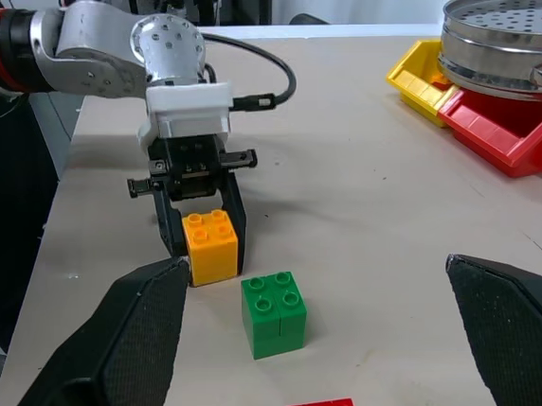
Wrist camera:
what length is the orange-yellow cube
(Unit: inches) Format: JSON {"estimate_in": 1.8}
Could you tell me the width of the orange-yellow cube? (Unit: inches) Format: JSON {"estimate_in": 1.2}
